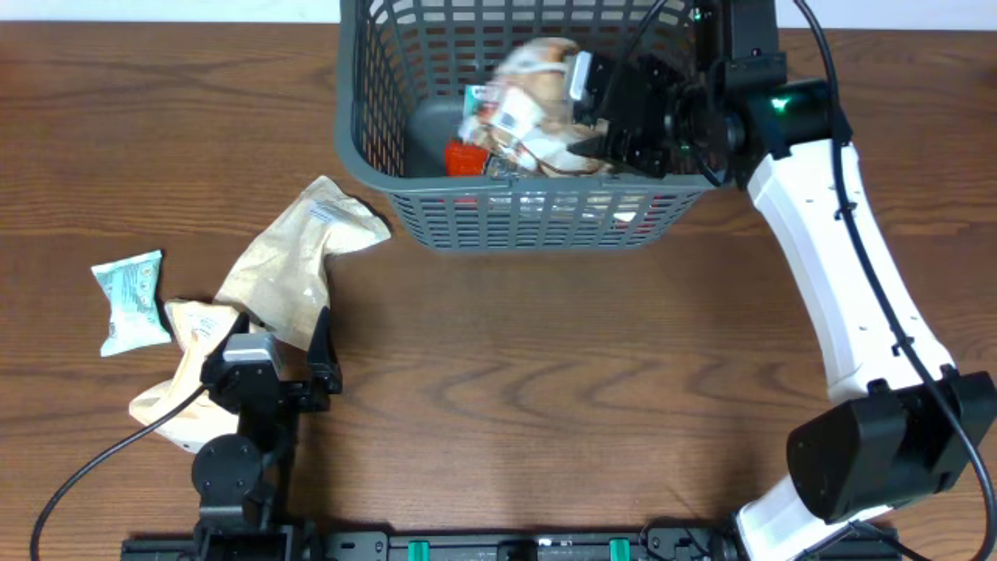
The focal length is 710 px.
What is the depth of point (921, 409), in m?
0.488
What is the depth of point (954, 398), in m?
0.453
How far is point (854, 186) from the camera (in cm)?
48.9
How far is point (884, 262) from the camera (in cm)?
46.5
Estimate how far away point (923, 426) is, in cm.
47.9
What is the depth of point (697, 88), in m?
0.620
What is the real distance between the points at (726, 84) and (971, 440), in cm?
30.1
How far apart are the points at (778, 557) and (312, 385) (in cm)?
45.6
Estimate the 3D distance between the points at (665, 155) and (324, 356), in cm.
38.4
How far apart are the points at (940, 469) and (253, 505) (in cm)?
51.5
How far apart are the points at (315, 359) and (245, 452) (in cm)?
12.7
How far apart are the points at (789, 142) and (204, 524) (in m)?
0.581
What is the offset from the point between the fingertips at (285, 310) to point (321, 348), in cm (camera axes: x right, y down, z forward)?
5.0, 3.5, -4.9
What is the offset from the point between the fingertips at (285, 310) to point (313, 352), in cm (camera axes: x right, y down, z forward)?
4.3, 3.9, -5.3
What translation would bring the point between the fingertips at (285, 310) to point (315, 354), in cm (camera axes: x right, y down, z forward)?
4.5, 4.0, -5.5
